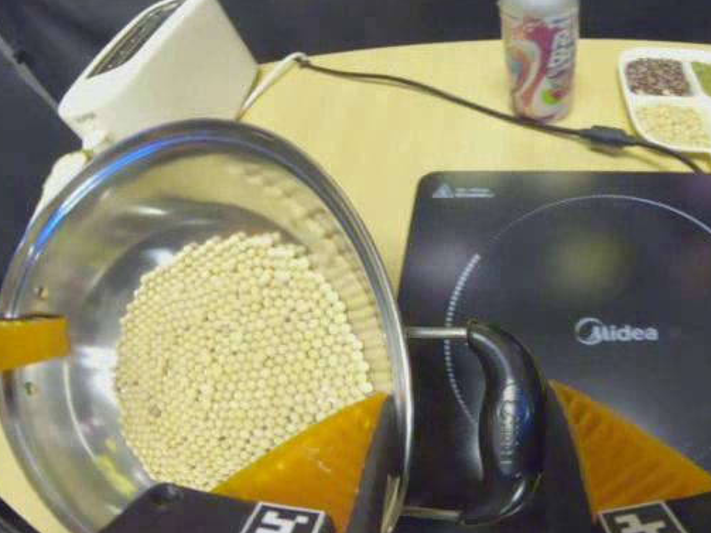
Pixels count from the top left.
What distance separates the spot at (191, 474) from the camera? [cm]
The spot at (191, 474) sits about 21.0 centimetres away.
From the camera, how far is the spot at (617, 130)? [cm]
Roughly 32.2 centimetres.
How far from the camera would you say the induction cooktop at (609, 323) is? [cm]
About 23.5 centimetres from the camera.
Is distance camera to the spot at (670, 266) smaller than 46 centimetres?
yes
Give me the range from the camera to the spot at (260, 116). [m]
Approximately 0.521 metres.
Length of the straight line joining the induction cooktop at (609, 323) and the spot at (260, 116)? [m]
Best guess: 0.461 metres.
